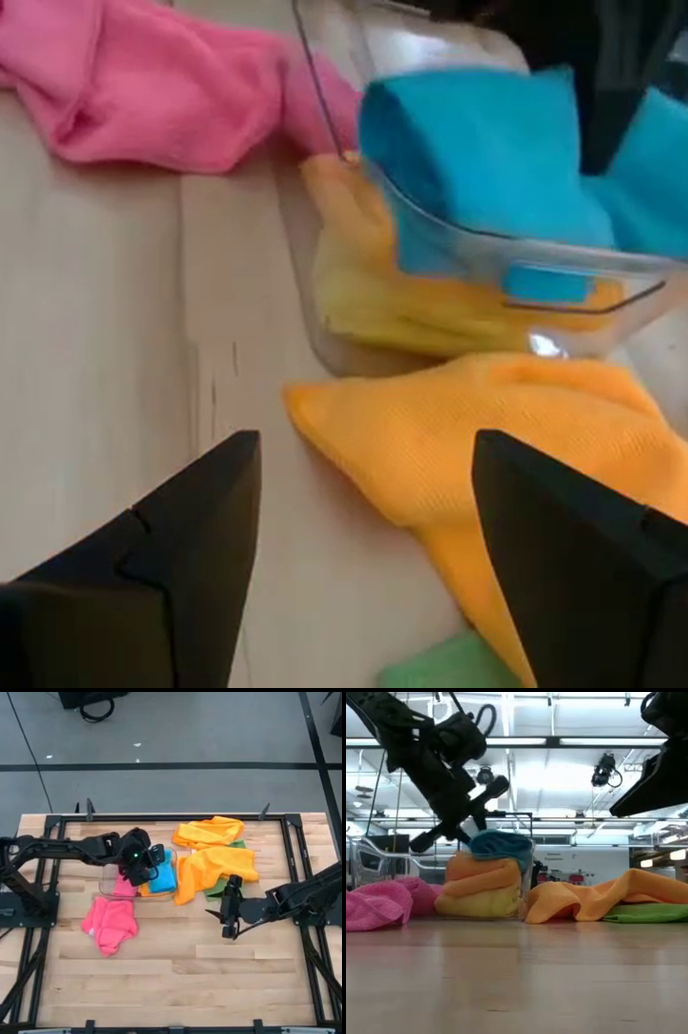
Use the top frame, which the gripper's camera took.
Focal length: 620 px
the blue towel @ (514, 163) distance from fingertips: 7 inches
